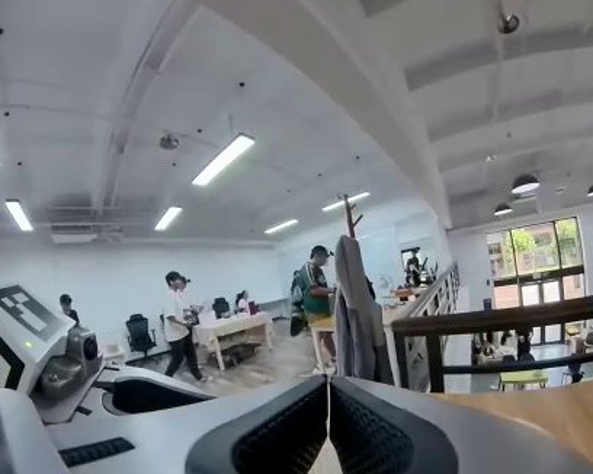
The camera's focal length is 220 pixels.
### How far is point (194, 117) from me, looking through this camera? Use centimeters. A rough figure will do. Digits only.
281

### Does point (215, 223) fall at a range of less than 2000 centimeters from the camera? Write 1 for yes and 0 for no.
1

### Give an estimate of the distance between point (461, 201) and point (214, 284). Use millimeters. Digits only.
7660

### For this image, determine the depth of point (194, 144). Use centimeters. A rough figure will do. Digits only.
339

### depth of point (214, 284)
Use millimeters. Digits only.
6026

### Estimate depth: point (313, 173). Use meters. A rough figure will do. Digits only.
5.05

